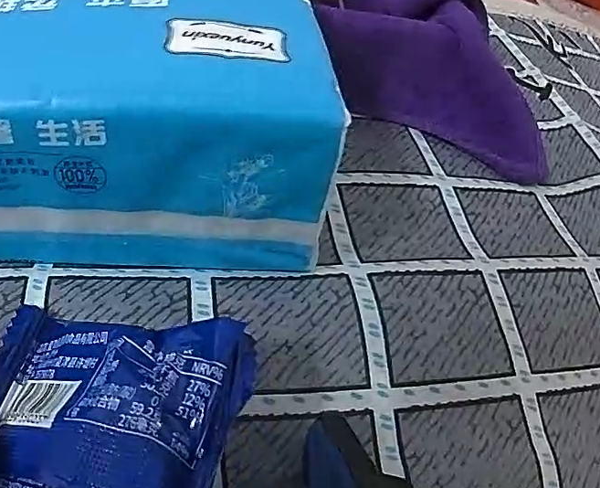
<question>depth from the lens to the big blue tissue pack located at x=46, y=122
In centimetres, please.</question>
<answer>10.5</answer>
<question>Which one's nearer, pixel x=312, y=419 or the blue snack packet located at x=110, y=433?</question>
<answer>blue snack packet located at x=110, y=433</answer>
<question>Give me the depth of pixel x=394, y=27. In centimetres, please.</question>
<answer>19.3</answer>
